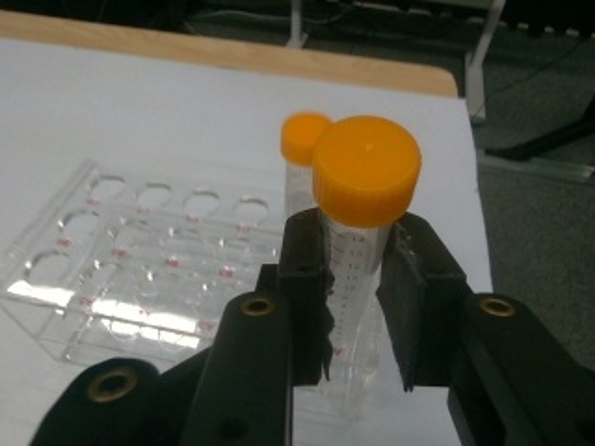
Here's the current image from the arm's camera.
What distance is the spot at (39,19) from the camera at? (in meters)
0.511 meters
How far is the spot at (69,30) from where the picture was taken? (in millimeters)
493 millimeters
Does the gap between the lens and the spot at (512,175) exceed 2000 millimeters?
no
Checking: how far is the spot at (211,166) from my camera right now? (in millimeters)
313 millimeters
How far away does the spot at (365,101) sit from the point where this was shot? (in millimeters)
375 millimeters
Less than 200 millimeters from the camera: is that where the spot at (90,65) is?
no
